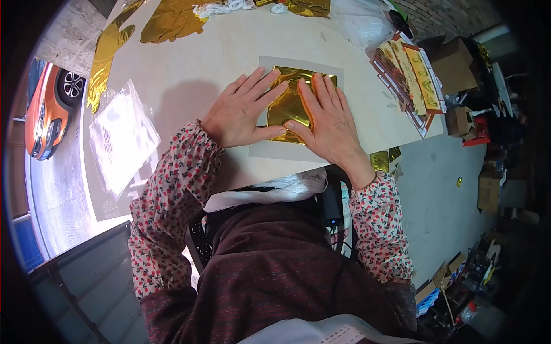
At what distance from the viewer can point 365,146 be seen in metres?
0.307

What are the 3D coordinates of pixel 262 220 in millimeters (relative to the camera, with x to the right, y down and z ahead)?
(-41, 123, 426)

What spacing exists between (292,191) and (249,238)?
181 millimetres

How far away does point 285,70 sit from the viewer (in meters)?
0.284

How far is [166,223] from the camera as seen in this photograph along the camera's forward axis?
0.727 ft

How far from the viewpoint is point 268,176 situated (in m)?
0.299

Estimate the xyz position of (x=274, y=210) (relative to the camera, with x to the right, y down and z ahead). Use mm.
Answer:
(-10, 103, 452)

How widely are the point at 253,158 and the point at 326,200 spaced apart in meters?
0.380

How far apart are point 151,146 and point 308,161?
0.979 ft

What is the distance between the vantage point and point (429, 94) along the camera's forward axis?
0.922ft

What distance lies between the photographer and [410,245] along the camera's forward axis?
130.1cm

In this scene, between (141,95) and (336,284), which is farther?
(141,95)

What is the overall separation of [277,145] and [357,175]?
0.466 ft

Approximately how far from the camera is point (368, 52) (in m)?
0.297

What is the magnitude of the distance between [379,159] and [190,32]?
94.1cm

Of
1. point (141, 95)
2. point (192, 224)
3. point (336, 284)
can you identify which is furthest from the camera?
point (192, 224)

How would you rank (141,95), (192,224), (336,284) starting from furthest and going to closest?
(192,224) > (141,95) > (336,284)

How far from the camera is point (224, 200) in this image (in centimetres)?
47.9

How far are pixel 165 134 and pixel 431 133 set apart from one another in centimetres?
61.6

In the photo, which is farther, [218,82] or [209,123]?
[218,82]

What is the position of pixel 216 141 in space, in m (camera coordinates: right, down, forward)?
(-0.087, -0.041, 0.238)

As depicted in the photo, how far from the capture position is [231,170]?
0.950ft
